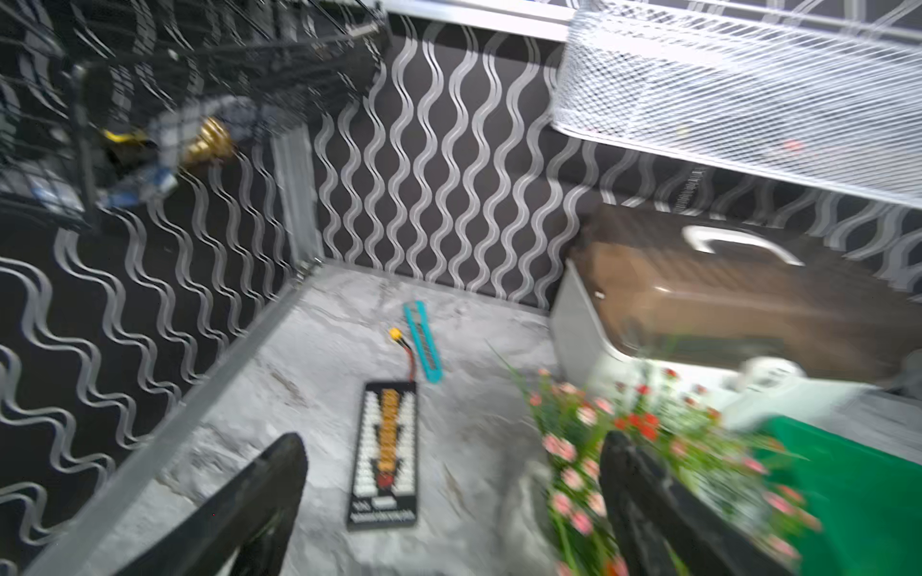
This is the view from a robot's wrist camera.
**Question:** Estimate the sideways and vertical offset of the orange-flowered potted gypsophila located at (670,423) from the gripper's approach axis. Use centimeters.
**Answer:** Right by 17.8 cm, down by 13.6 cm.

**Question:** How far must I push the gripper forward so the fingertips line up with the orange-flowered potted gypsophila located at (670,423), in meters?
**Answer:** Approx. 0.123 m.

